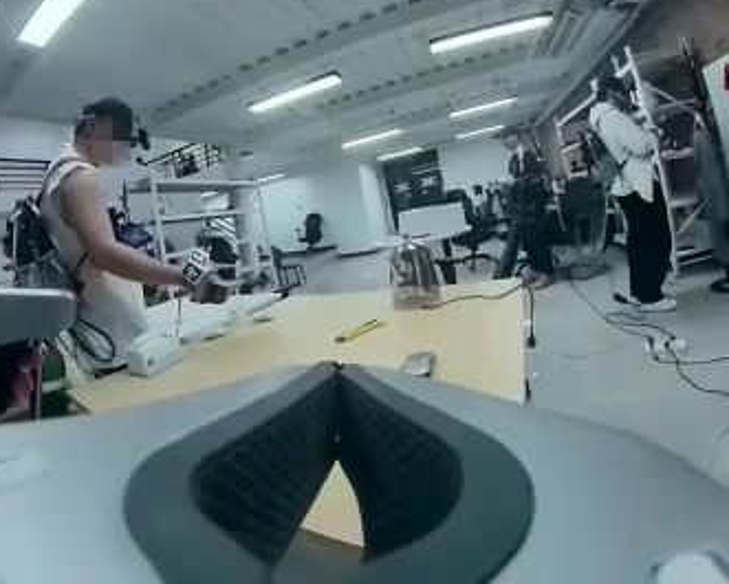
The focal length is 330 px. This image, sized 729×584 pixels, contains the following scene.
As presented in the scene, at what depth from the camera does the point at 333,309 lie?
1.221m

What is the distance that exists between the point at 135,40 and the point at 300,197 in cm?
368.0

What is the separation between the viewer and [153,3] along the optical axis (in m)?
1.506

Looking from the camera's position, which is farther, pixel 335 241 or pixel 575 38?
pixel 335 241

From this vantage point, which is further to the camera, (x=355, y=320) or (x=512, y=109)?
(x=512, y=109)

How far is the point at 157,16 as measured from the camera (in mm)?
1663

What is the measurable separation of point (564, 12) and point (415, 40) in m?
1.651

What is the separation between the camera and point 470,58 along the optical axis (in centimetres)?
358.5

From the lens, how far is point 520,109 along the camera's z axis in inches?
170.57

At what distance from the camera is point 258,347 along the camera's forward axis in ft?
3.149

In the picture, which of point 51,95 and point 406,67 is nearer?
point 51,95

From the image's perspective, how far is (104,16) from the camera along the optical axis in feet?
4.751

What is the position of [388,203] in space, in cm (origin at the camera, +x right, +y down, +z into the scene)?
(43.3, -151.1, 562.8)

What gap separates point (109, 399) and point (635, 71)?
3690 mm

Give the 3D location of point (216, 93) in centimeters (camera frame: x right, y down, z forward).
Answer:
(-166.2, -214.3, 303.9)

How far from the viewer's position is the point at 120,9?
1.443 m

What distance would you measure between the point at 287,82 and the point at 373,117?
1.611 meters

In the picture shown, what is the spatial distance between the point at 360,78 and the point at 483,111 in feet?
6.722

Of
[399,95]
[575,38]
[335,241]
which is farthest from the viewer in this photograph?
[335,241]

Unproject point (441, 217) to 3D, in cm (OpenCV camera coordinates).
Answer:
(69.0, -64.5, 287.1)

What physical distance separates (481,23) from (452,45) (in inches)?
30.16

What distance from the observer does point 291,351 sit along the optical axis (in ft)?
2.943

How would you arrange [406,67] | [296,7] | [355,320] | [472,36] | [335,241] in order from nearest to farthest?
[355,320] → [296,7] → [472,36] → [406,67] → [335,241]
